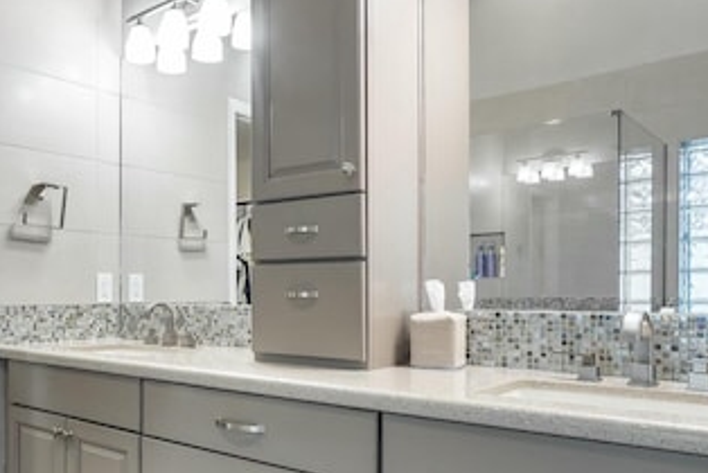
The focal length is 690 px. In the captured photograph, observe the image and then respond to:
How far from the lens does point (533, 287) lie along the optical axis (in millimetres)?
1869

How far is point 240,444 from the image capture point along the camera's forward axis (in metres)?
1.54

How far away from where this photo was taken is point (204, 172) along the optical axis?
2.58m

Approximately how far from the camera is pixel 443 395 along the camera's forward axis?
132 cm

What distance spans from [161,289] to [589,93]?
1646 mm

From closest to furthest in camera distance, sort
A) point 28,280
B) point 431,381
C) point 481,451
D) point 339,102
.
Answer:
1. point 481,451
2. point 431,381
3. point 339,102
4. point 28,280

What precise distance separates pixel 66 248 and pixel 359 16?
1435mm

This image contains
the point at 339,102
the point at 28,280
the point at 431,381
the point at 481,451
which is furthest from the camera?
the point at 28,280

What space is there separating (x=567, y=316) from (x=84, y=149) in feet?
6.08

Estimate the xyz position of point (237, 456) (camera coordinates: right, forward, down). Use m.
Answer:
(-0.27, 1.54, 0.51)

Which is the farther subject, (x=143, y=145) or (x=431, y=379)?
(x=143, y=145)

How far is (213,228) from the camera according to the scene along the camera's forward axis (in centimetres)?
254

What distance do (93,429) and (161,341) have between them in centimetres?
65

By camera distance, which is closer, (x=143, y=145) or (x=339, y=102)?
(x=339, y=102)

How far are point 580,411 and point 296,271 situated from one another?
35.1 inches

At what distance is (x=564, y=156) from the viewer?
6.14 ft

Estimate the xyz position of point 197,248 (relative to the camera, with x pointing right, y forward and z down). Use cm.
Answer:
(-61, 258, 5)

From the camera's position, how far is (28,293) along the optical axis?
7.71 ft

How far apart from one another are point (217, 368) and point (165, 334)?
2.79 feet

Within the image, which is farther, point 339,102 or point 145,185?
point 145,185

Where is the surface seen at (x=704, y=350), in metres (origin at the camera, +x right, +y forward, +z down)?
(0.73, 1.62, 0.25)

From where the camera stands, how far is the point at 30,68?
2421mm

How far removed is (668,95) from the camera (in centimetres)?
174
